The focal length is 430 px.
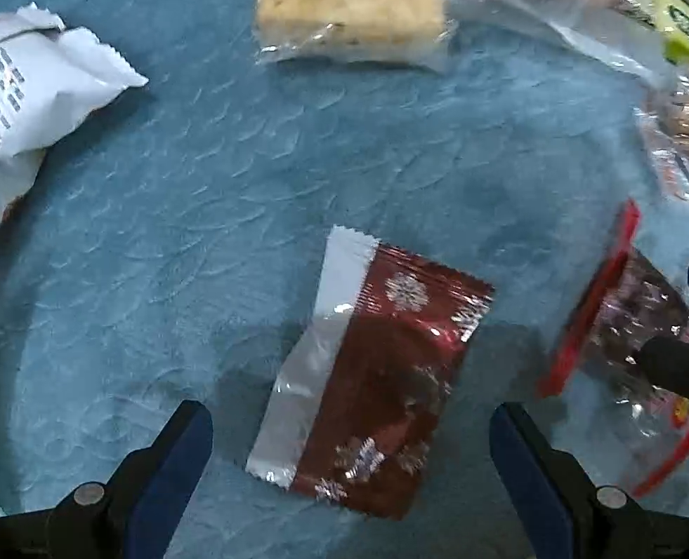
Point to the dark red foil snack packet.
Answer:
(373, 381)

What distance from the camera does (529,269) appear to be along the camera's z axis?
133mm

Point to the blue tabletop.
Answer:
(222, 185)

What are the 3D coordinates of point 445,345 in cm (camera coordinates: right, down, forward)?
(2.9, 1.9, 11.9)

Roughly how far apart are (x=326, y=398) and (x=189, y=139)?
95mm

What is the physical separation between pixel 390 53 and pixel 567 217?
0.081m

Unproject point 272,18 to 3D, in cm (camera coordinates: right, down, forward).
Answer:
(-2.2, -8.0, 11.4)

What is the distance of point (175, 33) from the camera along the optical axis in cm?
13.8

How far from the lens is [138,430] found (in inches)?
5.01

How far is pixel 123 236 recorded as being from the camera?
0.432 feet

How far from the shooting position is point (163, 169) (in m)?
0.134

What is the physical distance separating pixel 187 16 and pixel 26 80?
6.8 cm

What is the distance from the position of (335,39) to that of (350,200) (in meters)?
0.052

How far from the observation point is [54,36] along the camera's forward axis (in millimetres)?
109

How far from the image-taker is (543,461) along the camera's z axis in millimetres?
81

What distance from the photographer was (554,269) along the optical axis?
5.26 inches
